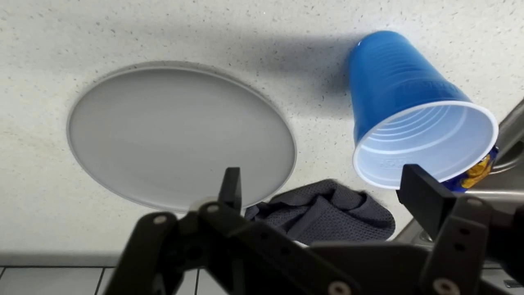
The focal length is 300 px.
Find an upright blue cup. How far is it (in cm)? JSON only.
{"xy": [389, 78], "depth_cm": 20.9}
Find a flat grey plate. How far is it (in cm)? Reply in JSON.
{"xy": [176, 135], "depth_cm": 35.3}
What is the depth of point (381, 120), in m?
0.188
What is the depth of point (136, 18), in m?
0.254
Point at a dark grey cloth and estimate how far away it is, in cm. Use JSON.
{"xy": [331, 217], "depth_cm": 43.2}
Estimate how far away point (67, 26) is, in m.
0.261
